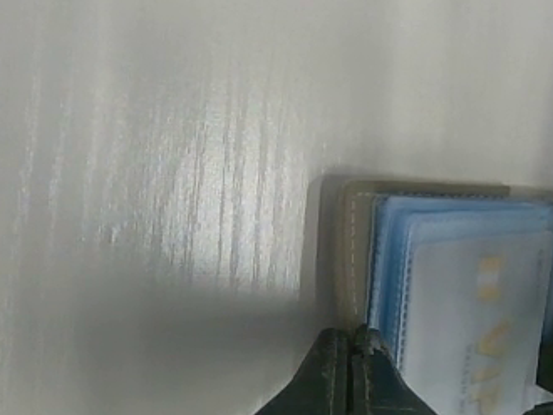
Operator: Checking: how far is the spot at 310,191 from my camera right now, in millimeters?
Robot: 145mm.
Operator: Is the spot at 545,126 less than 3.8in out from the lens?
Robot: Nope.
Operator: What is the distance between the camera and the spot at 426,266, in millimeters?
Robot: 152mm.
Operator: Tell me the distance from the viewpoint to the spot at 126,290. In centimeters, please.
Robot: 12.8cm.
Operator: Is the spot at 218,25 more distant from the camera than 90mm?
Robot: Yep.
